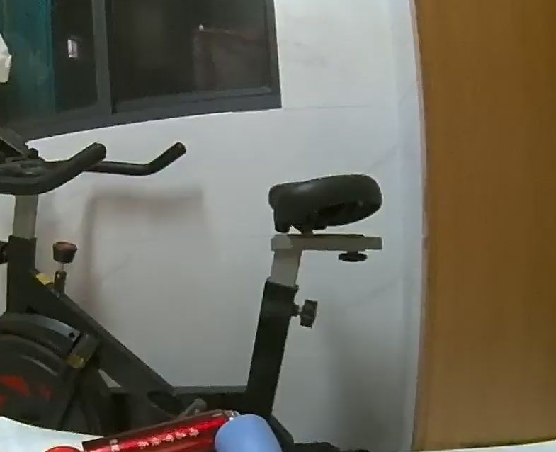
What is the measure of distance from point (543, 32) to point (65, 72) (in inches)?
50.84

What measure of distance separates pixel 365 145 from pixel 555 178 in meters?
0.63

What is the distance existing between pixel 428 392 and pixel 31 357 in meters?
0.84

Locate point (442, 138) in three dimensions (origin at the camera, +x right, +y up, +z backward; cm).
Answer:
(18.5, 10.4, -58.0)

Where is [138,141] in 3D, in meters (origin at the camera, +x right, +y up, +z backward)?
(-0.334, 0.214, -1.258)

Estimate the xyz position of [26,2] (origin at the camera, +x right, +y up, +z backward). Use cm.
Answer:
(-76.9, 75.8, -146.0)

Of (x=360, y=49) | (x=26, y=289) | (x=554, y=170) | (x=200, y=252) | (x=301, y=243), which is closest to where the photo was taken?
(x=554, y=170)

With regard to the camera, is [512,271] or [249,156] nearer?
[512,271]

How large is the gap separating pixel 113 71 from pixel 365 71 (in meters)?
0.67

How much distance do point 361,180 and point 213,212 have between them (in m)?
0.49

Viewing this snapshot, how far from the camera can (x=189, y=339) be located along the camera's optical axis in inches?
50.34

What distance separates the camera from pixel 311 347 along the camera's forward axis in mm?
1238

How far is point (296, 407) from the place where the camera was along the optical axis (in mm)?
1256

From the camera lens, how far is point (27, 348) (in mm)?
1041

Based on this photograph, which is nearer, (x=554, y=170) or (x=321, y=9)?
(x=554, y=170)

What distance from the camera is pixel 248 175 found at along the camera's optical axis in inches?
47.97

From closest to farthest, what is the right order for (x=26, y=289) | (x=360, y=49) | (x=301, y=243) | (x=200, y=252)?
(x=301, y=243), (x=26, y=289), (x=360, y=49), (x=200, y=252)

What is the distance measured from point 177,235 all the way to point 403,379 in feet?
2.10

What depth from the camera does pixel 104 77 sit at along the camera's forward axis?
4.464 ft

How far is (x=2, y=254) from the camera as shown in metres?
1.04

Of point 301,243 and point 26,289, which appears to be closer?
point 301,243

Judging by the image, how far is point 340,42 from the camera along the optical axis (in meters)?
1.15

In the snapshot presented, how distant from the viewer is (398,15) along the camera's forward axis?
43.88 inches
